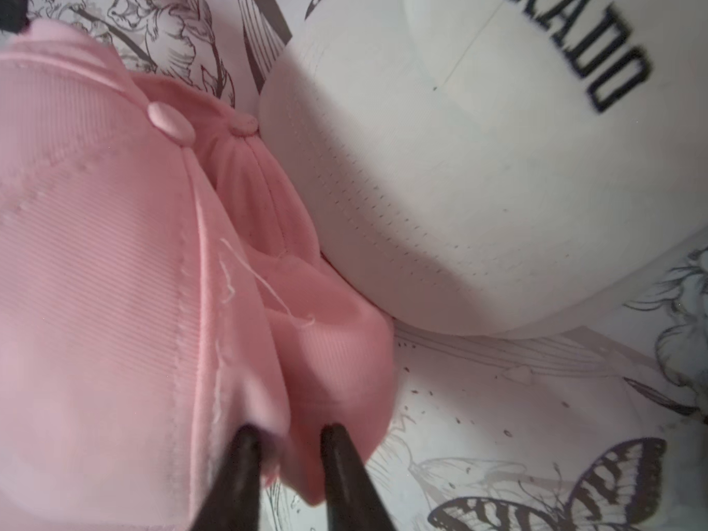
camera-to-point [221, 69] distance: 18.2 centimeters.
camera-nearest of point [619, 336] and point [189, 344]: Point [189, 344].
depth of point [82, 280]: 6.6 centimeters.
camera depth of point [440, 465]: 16.1 centimeters.
